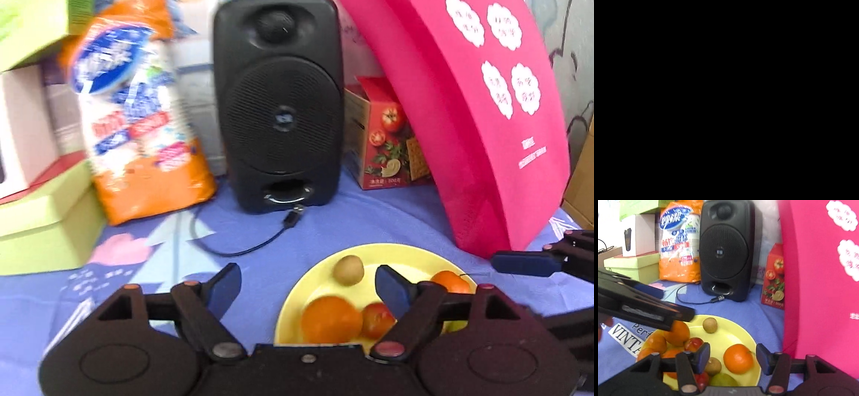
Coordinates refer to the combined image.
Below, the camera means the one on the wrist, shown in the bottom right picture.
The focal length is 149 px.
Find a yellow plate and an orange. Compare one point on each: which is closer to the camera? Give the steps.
Yellow plate: at (730, 327), depth ≈ 24.9 cm
Orange: at (738, 358), depth ≈ 17.9 cm
Comparison: 17.9 < 24.9
Closer to the camera: orange
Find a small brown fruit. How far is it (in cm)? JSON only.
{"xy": [710, 325], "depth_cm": 24.3}
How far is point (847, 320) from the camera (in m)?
0.160
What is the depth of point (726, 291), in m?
0.339
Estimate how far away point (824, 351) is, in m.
0.157
